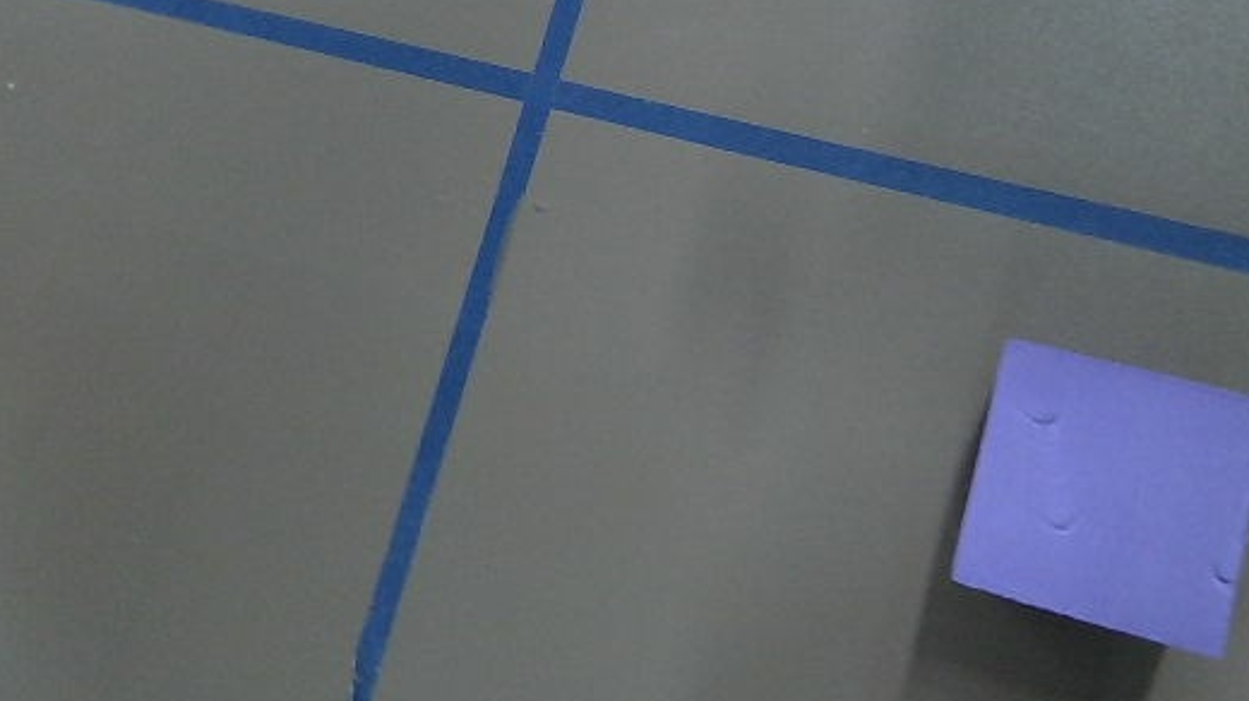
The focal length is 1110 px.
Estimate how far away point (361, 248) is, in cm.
38.1
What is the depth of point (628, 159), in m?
0.361
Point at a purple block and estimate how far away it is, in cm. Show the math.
Location: (1118, 471)
Edges: (978, 465), (1247, 529)
Apparent size = sqrt((1247 - 978)^2 + (529 - 465)^2) = 277 px
Physical size ≈ 6.1 cm
Depth = focal length * physical size / apparent size = 1110 * 6.1 / 277 = 24.4 cm
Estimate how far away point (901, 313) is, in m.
0.335
